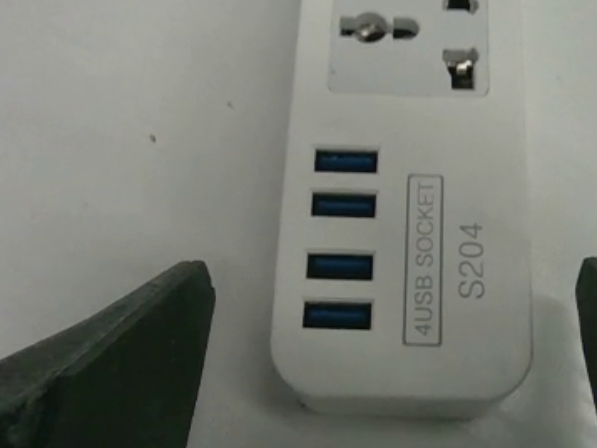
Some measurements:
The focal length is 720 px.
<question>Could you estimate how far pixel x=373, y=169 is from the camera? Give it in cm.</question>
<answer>14.4 centimetres.</answer>
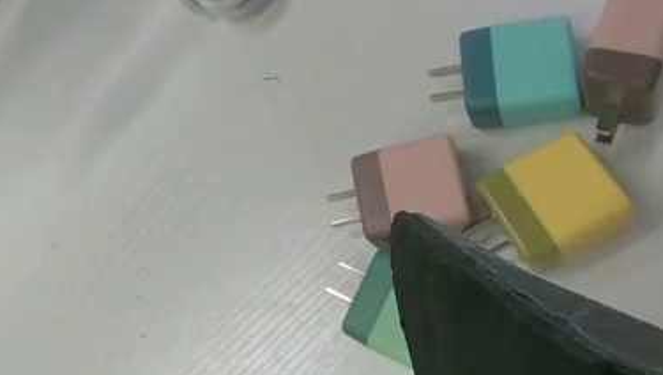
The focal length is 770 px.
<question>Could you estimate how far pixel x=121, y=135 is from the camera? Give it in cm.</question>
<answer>43.6 centimetres.</answer>
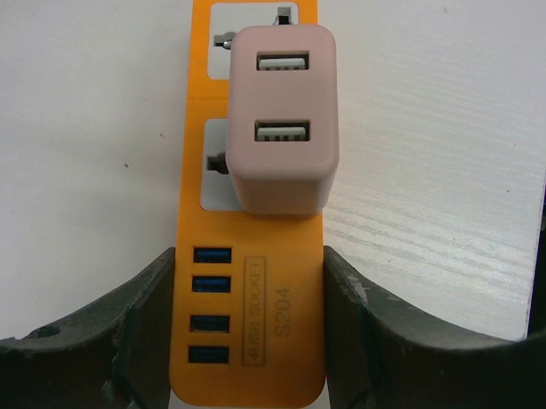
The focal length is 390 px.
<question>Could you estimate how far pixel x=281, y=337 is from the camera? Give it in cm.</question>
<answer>11.9 centimetres.</answer>
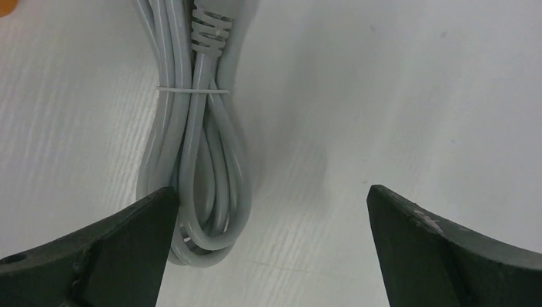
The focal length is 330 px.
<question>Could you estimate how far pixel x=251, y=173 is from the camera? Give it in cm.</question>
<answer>18.9 centimetres.</answer>
